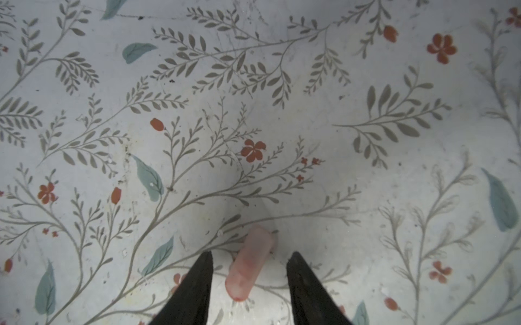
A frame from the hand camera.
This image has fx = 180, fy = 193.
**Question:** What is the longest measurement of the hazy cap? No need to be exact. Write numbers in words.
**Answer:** four centimetres

